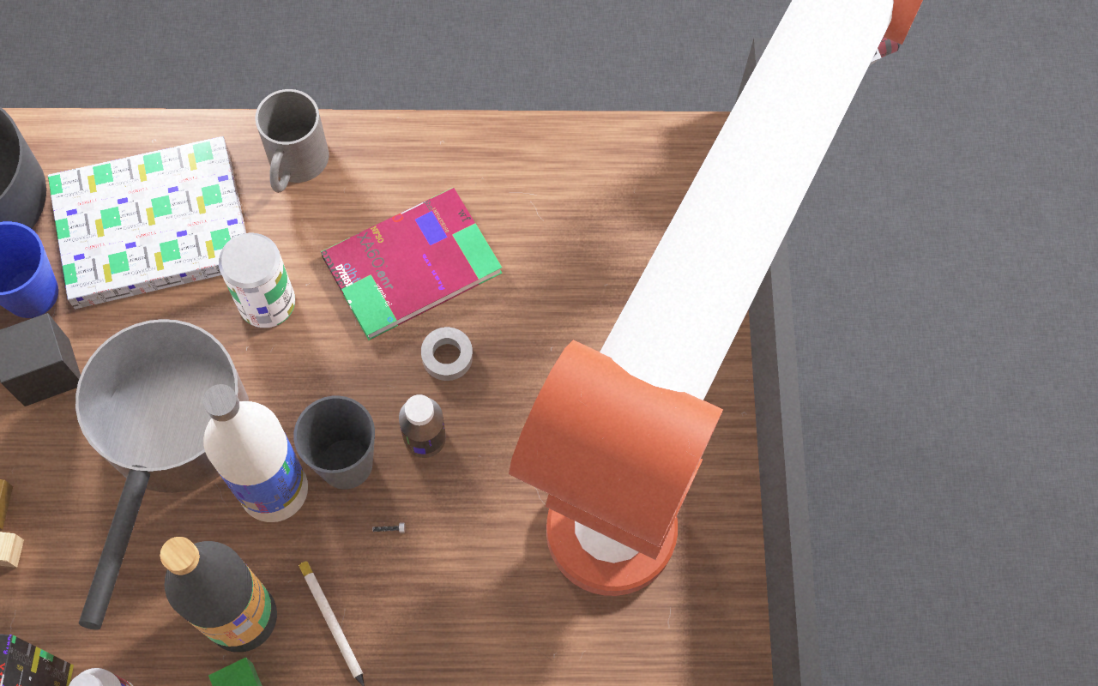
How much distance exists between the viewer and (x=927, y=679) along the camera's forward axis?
2.308 metres

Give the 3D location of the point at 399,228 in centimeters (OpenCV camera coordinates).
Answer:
(-17.6, -13.5, 163.0)

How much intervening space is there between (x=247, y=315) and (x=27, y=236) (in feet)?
0.840

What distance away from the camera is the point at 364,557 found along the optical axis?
4.934 ft

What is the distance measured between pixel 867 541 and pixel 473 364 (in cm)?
107.2

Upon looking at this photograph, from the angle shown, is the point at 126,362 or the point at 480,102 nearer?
the point at 126,362

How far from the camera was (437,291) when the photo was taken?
1.602 m

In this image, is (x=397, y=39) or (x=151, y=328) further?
(x=397, y=39)

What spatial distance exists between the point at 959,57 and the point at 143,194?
5.761 ft

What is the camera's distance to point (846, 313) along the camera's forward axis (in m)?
2.545

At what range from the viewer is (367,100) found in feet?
8.803

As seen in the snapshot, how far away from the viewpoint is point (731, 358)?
1.599 meters

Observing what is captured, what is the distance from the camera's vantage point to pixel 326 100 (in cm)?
268.1

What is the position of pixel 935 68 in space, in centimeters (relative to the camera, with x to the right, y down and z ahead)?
(76.3, -54.3, 274.1)

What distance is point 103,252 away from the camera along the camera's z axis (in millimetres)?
1596

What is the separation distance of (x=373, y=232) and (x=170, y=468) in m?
0.372
